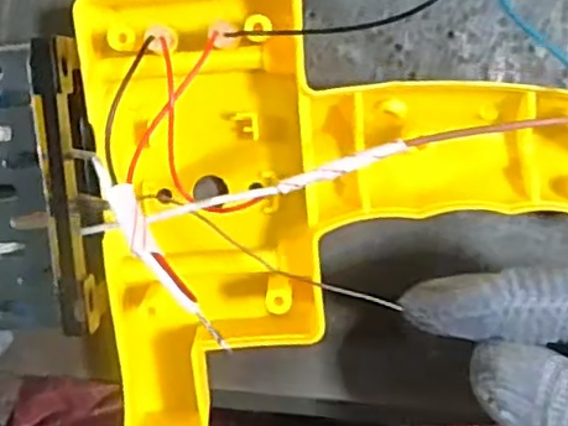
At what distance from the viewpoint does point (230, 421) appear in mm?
393

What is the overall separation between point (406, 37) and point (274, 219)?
0.222ft

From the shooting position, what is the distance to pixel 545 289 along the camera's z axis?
188mm

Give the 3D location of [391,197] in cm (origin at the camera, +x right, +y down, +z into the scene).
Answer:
(3.0, -0.4, 21.2)

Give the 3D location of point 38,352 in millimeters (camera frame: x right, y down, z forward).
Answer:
(-76, 43, 236)

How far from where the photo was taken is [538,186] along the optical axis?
0.209m

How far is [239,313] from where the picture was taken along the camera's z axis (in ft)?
0.765

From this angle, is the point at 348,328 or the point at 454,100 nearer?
the point at 454,100

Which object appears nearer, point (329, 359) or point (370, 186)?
point (370, 186)

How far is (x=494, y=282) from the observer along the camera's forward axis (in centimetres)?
19.3

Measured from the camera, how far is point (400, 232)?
0.773ft

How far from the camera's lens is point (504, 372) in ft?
0.631

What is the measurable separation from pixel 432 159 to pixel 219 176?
0.203ft

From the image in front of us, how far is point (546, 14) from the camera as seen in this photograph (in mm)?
229

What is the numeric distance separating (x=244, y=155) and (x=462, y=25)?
7.7cm

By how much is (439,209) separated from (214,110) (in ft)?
0.229

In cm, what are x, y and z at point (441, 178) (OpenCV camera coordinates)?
(4.4, -1.0, 21.4)

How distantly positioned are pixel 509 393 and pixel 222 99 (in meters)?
0.110

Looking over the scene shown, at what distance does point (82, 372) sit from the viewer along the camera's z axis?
0.775ft

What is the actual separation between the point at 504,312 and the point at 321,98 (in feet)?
0.236
